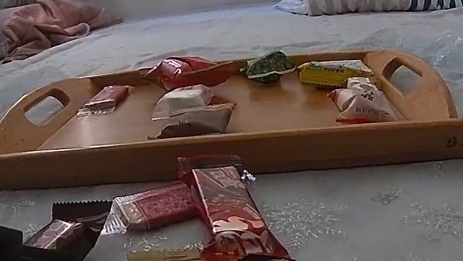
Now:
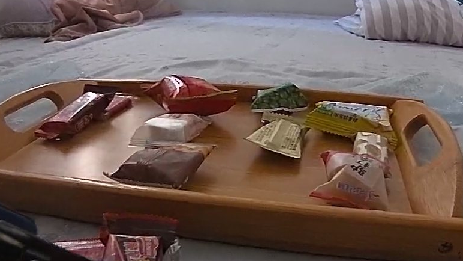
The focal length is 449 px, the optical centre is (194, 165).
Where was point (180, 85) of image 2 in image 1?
[181, 64]
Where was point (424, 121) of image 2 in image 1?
[399, 63]
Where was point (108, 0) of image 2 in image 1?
[54, 16]
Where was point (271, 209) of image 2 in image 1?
[312, 132]
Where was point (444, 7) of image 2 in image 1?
out of view
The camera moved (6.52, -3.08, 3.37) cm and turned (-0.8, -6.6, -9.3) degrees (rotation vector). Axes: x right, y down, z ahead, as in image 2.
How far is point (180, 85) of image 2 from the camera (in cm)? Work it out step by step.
Same point in image 1: (181, 64)
Lens distortion: small
With the camera's turn undone = (181, 64) rotated by (0.8, 6.6, 9.3) degrees = (250, 60)
Parallax in x = 250 - 180 = 70 px
Pixels from centre = 250 - 194 = 56 px
Depth = (focal length * move right - pixels from centre * move ahead) / parallax = (449 * 6.52 - 56 * 3.37) / 70 = (2927.48 - 188.72) / 70 = 2738.76 / 70 = 39.1 cm
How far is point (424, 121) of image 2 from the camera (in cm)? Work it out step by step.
Same point in image 1: (399, 63)
Lens distortion: too large to triangulate
Depth ~ 33.4 cm
